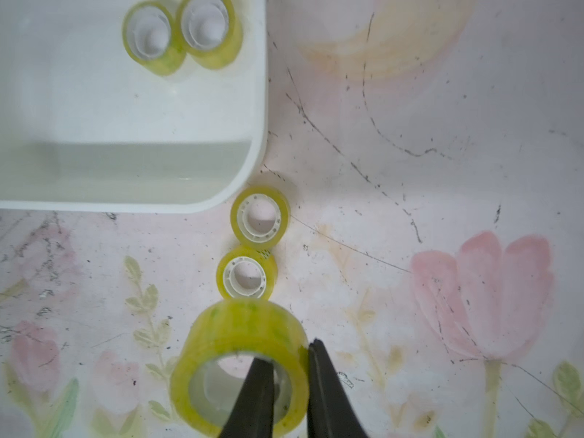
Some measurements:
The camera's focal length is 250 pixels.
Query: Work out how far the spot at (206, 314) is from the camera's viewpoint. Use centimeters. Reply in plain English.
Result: In camera coordinates, the spot at (206, 314) has a depth of 8.3 cm.
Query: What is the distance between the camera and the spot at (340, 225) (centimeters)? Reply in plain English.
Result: The estimated depth of the spot at (340, 225) from the camera is 20.2 cm.
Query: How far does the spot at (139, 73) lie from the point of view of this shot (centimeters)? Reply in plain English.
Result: Relative to the camera, the spot at (139, 73) sits at a depth of 20.1 cm.
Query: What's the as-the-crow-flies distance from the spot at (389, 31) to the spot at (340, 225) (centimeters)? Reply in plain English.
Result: The Euclidean distance from the spot at (389, 31) to the spot at (340, 225) measures 14.0 cm.
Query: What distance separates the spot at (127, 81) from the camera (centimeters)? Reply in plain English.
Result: The range from the camera to the spot at (127, 81) is 20.3 cm.
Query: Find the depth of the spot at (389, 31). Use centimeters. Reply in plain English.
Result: Relative to the camera, the spot at (389, 31) sits at a depth of 18.1 cm.
